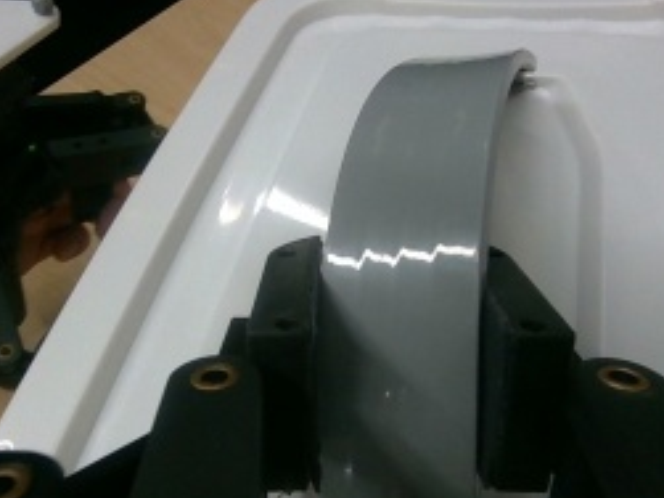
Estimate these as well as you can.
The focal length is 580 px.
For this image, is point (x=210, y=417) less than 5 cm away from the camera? no
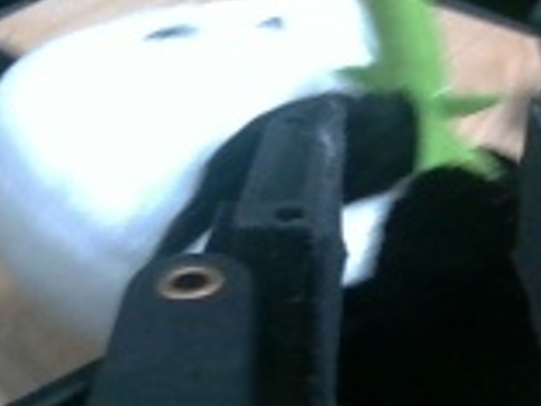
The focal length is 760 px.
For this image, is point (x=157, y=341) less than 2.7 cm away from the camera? no
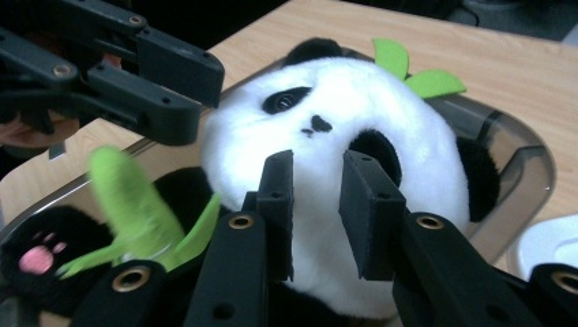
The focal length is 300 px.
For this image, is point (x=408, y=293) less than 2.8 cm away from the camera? no
